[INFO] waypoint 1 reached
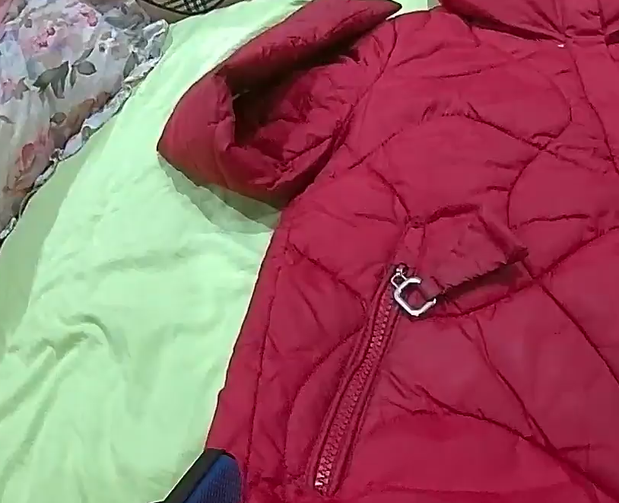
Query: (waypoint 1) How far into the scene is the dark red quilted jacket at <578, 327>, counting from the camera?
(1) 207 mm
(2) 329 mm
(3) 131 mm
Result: 1
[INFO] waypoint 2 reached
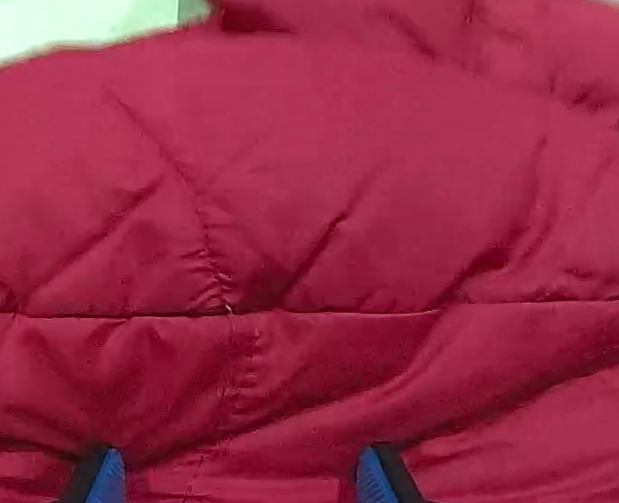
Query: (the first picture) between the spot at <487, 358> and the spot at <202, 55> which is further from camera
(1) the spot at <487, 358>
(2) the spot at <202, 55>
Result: 2
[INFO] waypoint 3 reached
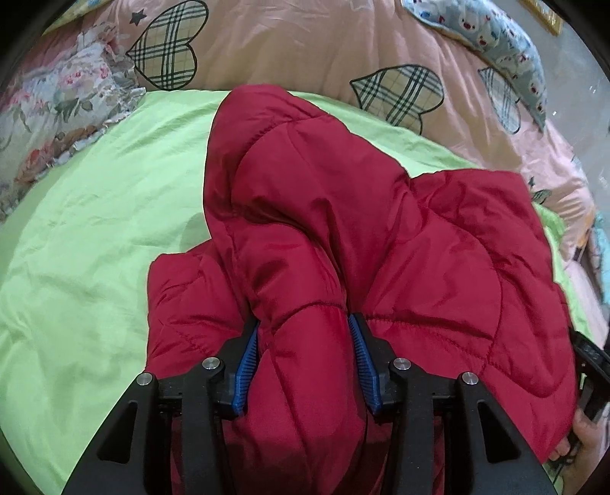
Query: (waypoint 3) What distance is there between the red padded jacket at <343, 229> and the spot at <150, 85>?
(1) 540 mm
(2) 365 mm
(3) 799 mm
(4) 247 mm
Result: 1
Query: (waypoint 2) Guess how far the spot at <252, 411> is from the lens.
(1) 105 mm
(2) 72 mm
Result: 1
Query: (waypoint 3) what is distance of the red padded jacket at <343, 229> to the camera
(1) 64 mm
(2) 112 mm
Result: 2
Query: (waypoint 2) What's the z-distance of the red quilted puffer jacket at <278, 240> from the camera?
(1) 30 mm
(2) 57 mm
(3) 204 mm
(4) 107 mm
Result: 4
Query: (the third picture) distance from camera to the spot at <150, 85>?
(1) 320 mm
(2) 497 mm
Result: 1
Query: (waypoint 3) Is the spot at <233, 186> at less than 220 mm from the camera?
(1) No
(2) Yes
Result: 2
